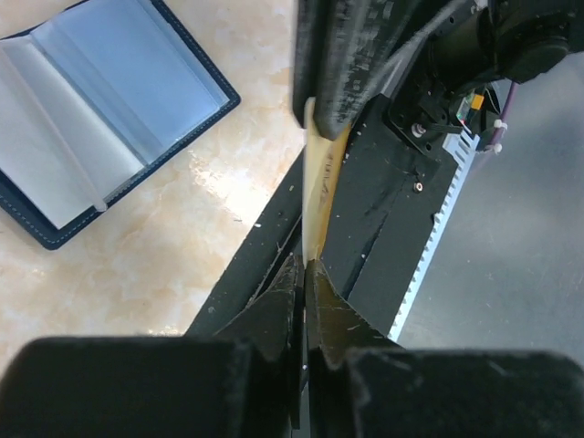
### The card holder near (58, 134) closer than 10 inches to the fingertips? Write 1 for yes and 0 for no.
1

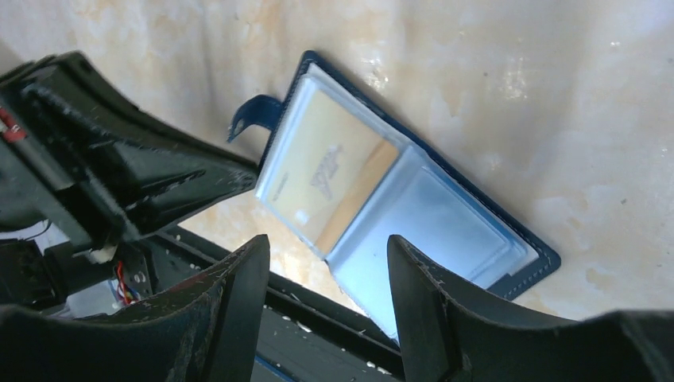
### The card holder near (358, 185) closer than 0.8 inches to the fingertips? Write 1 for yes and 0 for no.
0

